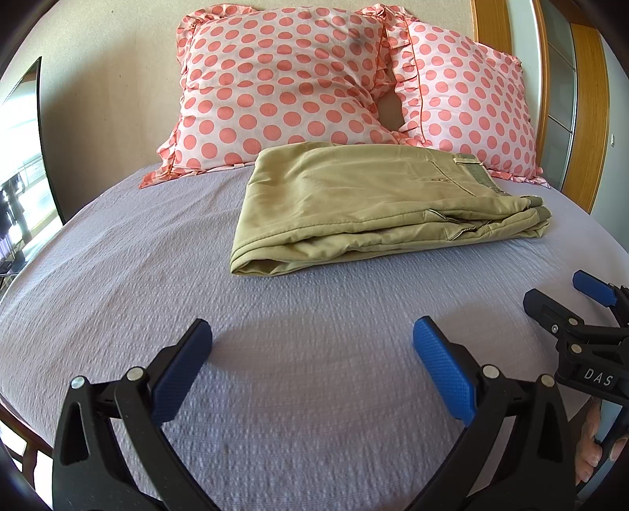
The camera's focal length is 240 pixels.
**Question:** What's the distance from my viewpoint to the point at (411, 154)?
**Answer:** 30.6 centimetres

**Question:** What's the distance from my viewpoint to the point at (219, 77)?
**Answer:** 32.6 centimetres

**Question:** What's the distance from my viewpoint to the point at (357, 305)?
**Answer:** 13.3 centimetres

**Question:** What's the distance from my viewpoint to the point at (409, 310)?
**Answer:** 12.8 centimetres

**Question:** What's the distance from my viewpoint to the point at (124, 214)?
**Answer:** 25.0 centimetres

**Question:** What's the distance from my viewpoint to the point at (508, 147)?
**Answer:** 35.2 centimetres

